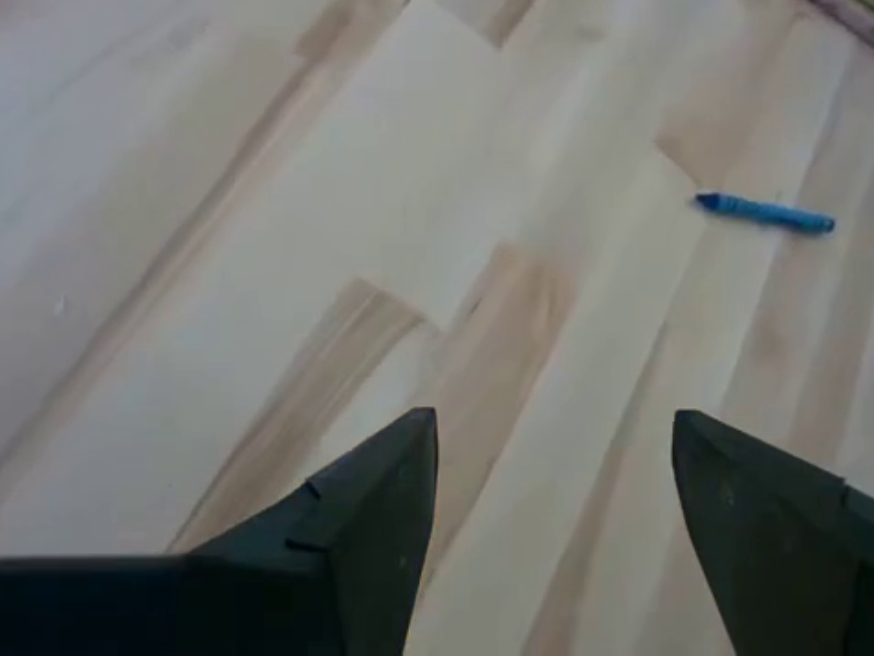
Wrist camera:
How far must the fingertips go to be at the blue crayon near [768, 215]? ~255 mm
